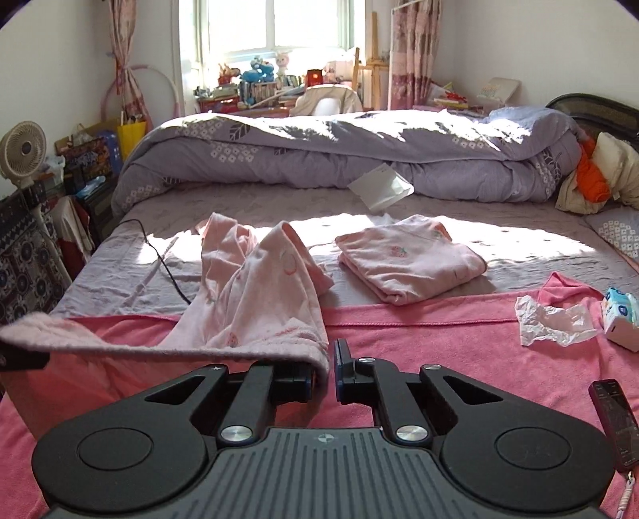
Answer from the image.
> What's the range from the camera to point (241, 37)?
2.074 m
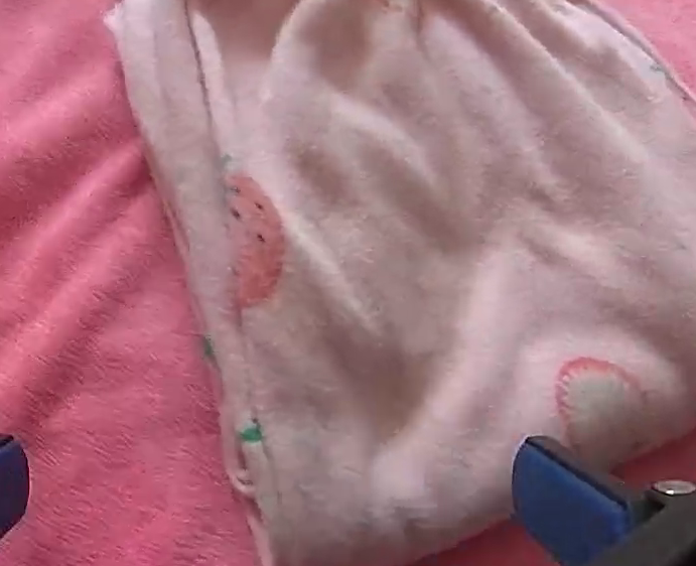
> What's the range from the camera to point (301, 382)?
0.164 m
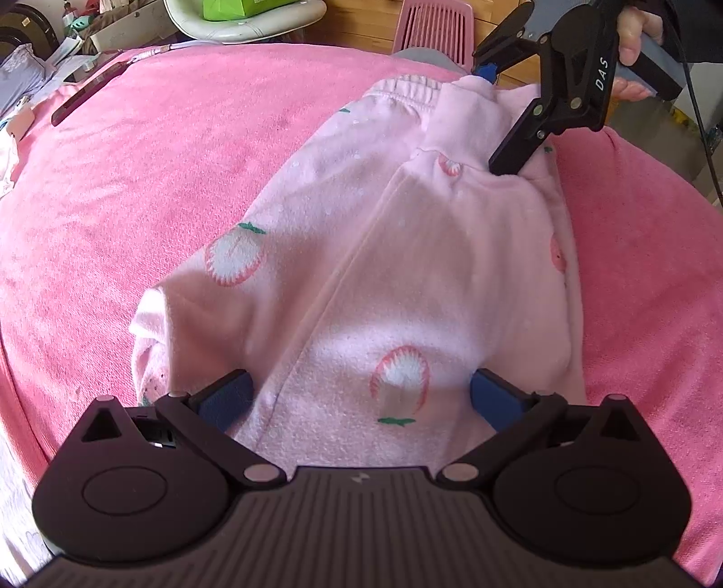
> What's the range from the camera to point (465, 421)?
0.120 m
